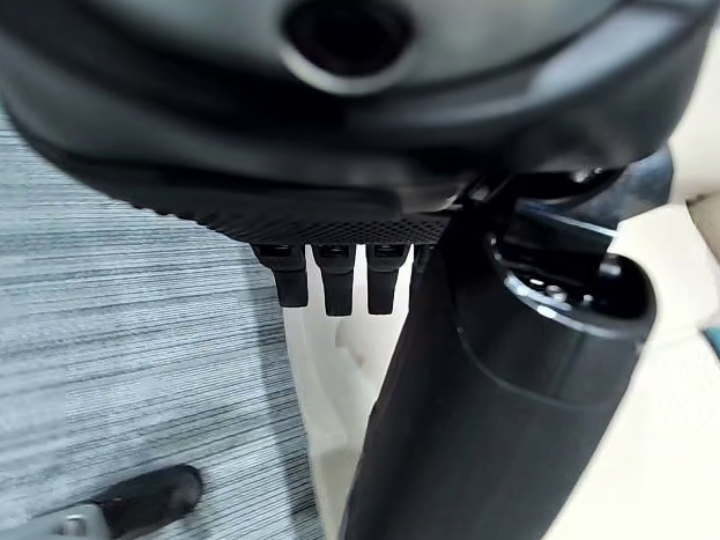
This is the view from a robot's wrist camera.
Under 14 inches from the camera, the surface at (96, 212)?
No.
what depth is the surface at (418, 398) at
Somewhere near 2.9 inches.
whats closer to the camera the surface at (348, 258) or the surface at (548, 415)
I'd say the surface at (548, 415).
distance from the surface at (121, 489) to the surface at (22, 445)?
That's roughly 5.5 inches.
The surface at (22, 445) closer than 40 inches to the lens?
Yes.
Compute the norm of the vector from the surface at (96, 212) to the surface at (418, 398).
Best guess: 26.9 inches.
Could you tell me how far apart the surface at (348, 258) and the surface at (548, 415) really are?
~3.6 inches
